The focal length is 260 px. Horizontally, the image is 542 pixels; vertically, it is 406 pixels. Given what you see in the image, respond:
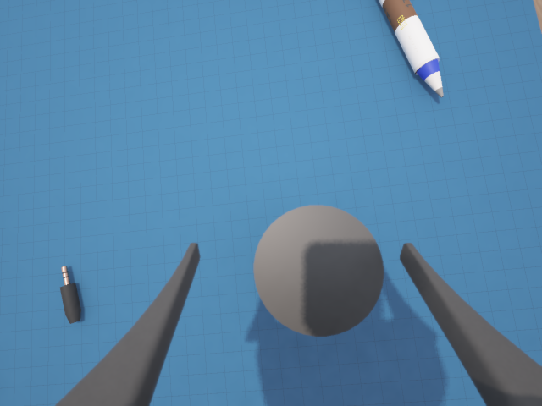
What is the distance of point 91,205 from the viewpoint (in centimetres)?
20.4

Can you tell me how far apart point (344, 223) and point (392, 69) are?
0.155 m

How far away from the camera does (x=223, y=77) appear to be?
8.20 inches

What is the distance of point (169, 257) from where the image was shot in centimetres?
19.4

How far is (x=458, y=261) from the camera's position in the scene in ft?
0.588

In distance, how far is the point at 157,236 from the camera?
0.197 m

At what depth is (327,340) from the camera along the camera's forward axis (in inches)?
7.06

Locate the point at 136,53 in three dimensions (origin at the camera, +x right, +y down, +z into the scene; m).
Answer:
(-0.110, -0.122, 0.217)

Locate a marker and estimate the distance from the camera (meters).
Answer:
(414, 41), 0.185 meters

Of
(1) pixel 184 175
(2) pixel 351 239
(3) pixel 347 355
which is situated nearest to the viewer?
(2) pixel 351 239

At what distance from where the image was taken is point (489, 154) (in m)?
0.186

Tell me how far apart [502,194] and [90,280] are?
0.987 feet

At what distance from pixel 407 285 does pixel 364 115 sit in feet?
0.408

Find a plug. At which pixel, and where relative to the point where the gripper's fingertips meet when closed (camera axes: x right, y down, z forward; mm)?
[70,298], offset (-153, 50, 89)

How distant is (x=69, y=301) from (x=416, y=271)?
0.720ft

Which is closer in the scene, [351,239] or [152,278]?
[351,239]

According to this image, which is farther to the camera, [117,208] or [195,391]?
[117,208]

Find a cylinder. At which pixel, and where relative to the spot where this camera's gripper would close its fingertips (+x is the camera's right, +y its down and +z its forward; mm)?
(318, 271), offset (8, 9, 7)

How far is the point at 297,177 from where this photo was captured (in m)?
0.194

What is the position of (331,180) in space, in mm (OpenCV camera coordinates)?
(44, -16, 192)
